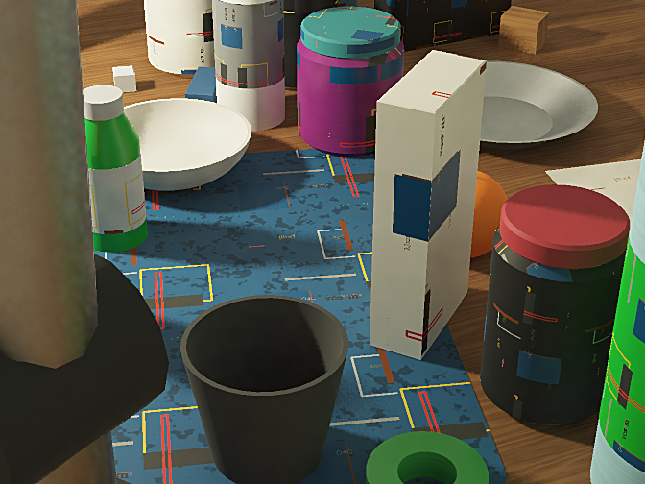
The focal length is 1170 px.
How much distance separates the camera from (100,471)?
523 millimetres

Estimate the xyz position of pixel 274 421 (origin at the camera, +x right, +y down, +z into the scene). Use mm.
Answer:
(-25, 92, 606)

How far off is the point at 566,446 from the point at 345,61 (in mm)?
384

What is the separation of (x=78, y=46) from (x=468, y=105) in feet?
1.090

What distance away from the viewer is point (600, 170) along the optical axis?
95.9 centimetres

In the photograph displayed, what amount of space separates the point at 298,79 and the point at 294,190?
0.102 metres

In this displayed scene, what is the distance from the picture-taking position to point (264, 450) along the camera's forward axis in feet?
2.041

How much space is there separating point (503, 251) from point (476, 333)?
0.128 meters

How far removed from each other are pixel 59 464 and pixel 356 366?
28.0cm

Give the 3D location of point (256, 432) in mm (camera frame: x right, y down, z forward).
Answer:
(-34, 99, 612)

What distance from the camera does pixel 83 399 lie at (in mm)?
483

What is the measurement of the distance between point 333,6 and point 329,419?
20.63 inches

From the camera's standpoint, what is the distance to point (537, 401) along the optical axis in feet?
2.217

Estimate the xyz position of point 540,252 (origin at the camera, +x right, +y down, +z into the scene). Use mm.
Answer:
(117, 5, 630)

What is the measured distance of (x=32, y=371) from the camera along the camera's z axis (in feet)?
1.534

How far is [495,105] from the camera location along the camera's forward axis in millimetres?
1056

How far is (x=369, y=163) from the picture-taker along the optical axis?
3.173ft

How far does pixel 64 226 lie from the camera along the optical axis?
0.445m
